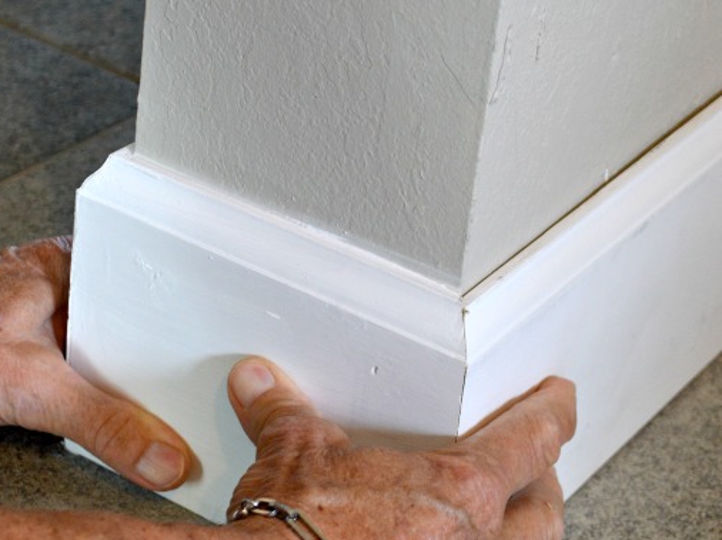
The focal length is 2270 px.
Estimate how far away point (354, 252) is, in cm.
69.7
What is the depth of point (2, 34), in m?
1.067
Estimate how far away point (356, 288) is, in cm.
69.3
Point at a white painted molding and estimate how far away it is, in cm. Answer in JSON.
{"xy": [248, 301], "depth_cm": 71.3}
